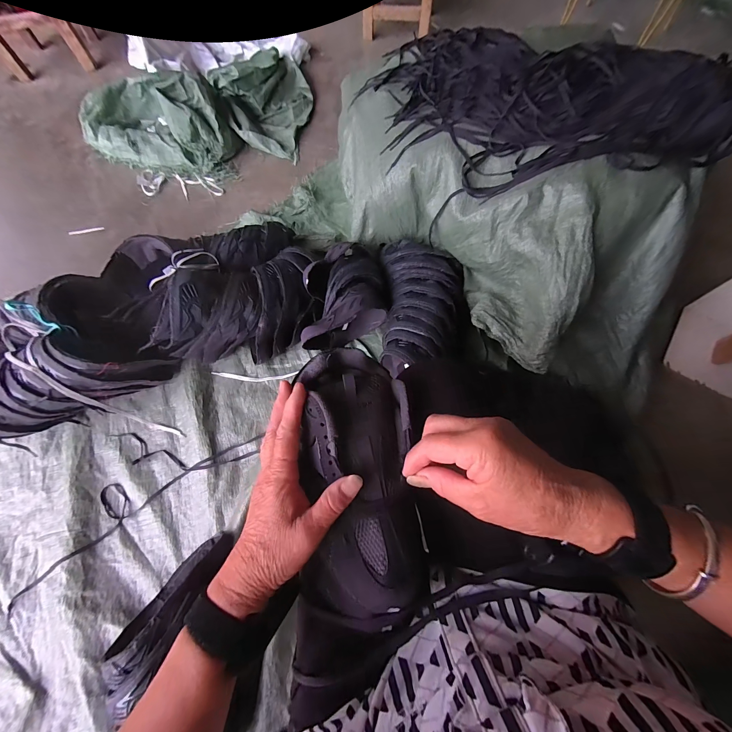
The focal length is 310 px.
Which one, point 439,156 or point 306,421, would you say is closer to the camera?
point 306,421

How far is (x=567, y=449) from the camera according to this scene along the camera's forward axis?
69.1 cm

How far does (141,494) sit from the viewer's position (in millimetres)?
687

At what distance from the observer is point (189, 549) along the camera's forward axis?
65.5 centimetres

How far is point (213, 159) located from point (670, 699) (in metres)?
1.431

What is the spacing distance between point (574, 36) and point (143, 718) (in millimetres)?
1297

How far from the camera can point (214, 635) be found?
212mm

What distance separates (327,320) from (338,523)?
0.447m

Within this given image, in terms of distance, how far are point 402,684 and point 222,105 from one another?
59.49 inches

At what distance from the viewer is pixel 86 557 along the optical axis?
62.8cm

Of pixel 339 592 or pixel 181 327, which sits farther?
pixel 181 327

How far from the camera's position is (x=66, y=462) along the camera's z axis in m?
0.708

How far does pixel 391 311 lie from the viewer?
2.371 feet

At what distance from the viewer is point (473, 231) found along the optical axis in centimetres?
65.7

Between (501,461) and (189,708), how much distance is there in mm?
249

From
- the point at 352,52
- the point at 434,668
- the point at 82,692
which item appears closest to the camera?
the point at 434,668

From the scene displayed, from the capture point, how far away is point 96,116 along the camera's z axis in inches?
42.69

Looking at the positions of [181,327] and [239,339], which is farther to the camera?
[239,339]

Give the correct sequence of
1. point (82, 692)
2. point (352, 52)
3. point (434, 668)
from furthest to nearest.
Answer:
point (352, 52), point (82, 692), point (434, 668)

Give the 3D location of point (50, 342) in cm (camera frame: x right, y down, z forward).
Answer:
(-61.4, -4.7, 60.3)

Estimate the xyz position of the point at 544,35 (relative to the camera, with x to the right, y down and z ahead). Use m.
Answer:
(0.415, -0.766, 0.720)

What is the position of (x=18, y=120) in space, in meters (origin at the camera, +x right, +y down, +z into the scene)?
(-1.378, -0.975, 1.233)

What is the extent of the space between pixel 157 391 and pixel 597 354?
3.534 feet
